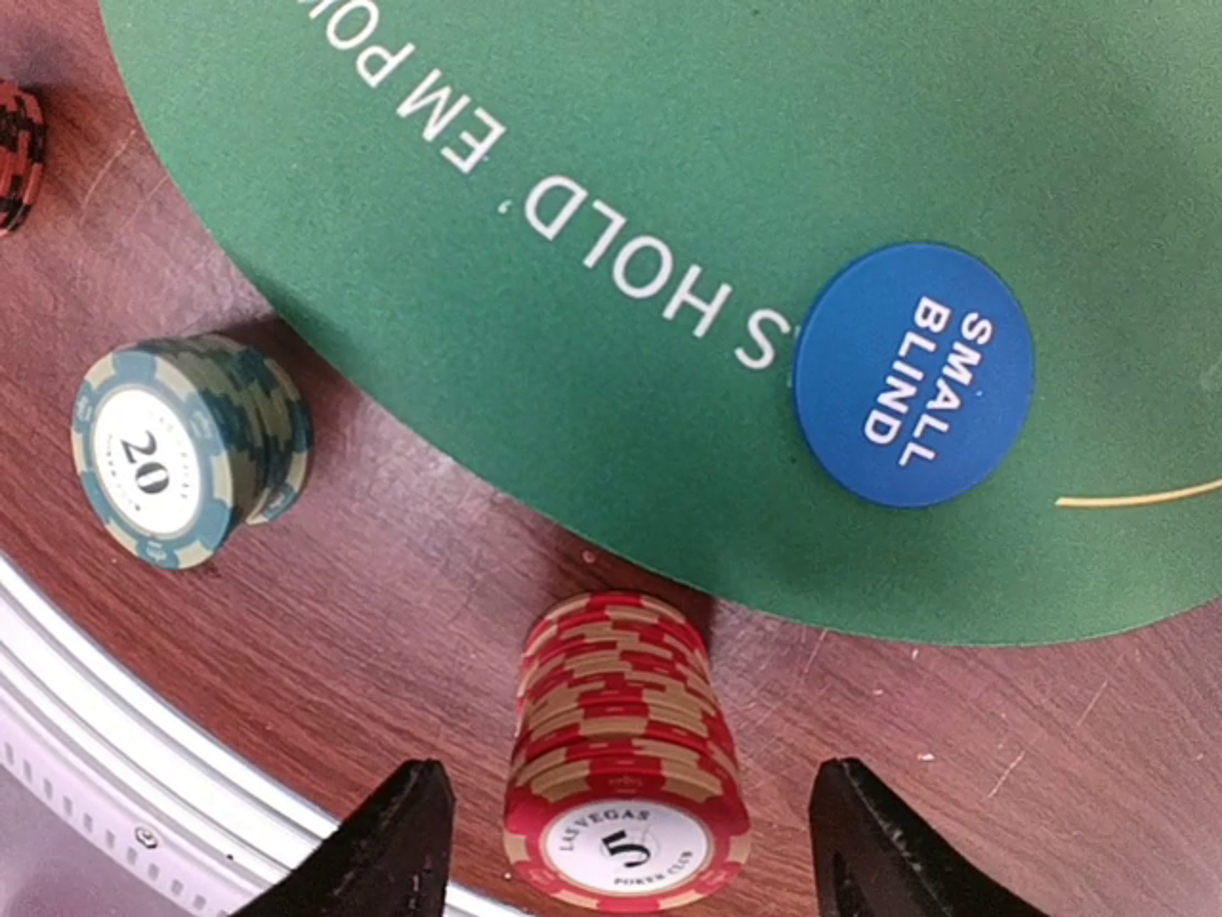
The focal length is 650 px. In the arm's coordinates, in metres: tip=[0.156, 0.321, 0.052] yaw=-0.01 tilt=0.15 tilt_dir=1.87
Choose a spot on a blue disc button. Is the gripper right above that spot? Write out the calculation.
Blue disc button: pixel (913, 363)
Going straight down, the gripper lands at: (630, 801)
Error right in the image: about 0.050 m
Error up in the image: about 0.064 m
Image right, in the arm's axes = (cos(yaw), sin(yaw)) = (cos(-0.01), sin(-0.01)) = (1.000, -0.010)
Image up, in the arm's axes = (-sin(yaw), cos(yaw)) = (0.010, 1.000)
Move = error right * image right + error up * image up = 0.050 * (1.000, -0.010) + 0.064 * (0.010, 1.000) = (0.051, 0.064) m
New position = tip + move = (0.156, 0.321) + (0.051, 0.064) = (0.207, 0.385) m
Length of the move = sqrt(0.051^2 + 0.064^2) = 0.082 m
Lined up (within 0.02 m)? 0.082 >= 0.02, so no
